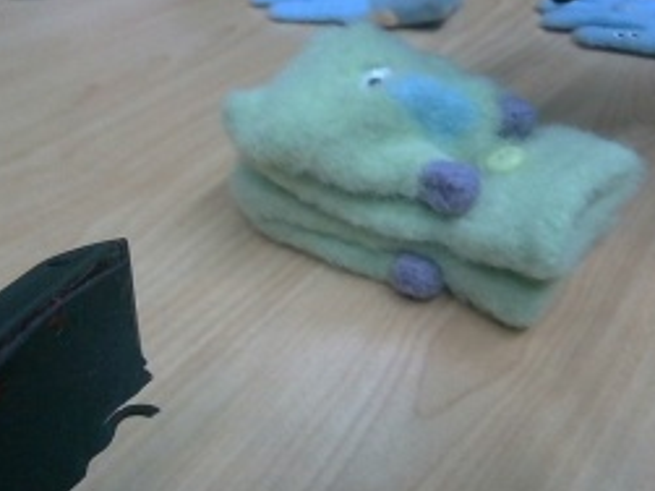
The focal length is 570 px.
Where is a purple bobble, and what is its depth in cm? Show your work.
Location: (413, 270)
Endpoints: (390, 276), (442, 276)
Size in pixels = 442 − 390 = 52 px
True size ≈ 1.5 cm
Distance = focal length × true size ÷ size in pixels = 570 × 1.5 ÷ 52 = 16.4 cm
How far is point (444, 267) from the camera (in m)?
0.162
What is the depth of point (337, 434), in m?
0.137
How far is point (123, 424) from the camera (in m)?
0.140
